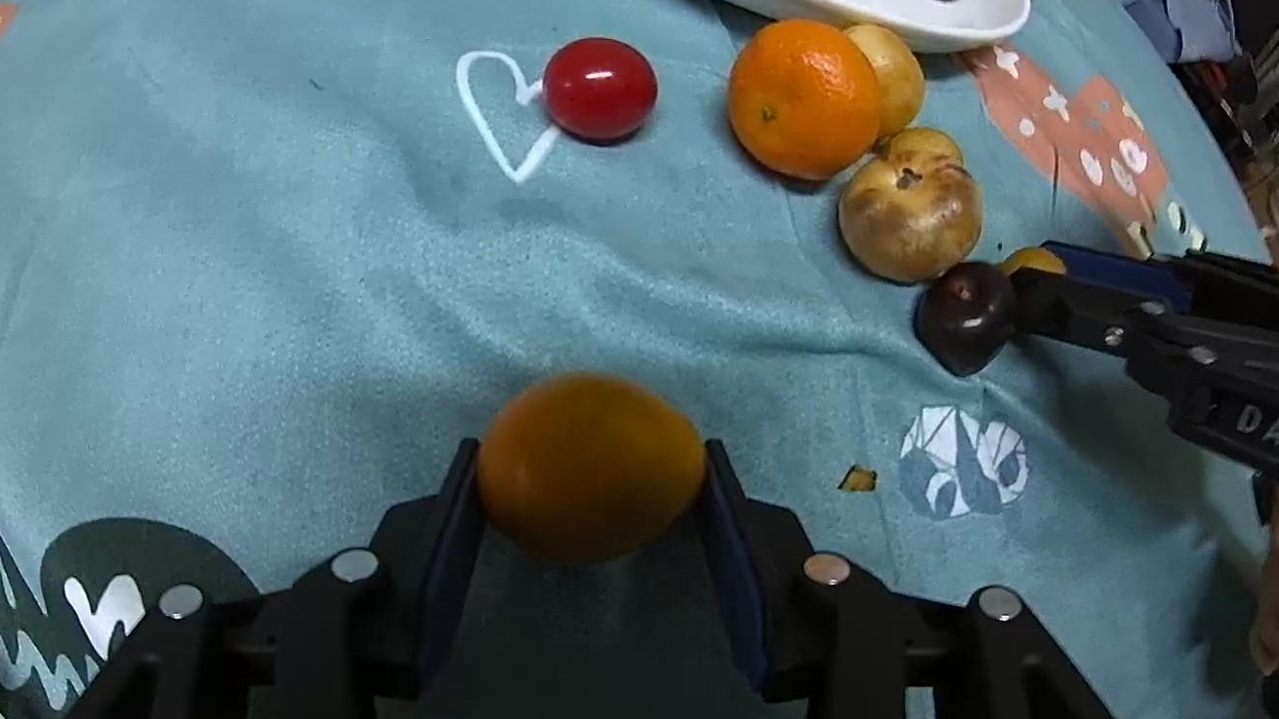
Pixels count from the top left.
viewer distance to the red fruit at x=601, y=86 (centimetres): 14.9
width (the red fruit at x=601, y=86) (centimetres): 3.0
